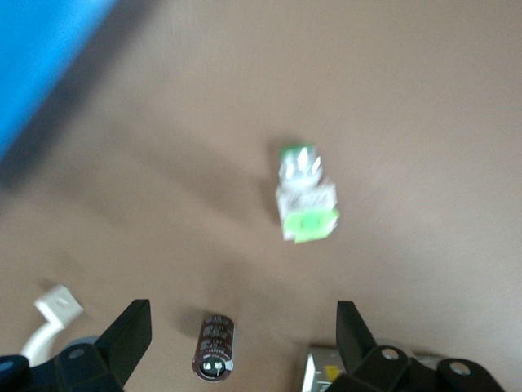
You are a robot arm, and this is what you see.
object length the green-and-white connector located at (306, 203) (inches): 2.5
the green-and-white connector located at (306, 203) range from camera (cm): 20.9
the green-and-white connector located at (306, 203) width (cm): 4.0
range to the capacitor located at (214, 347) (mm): 231
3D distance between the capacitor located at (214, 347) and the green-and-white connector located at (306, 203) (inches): 4.9
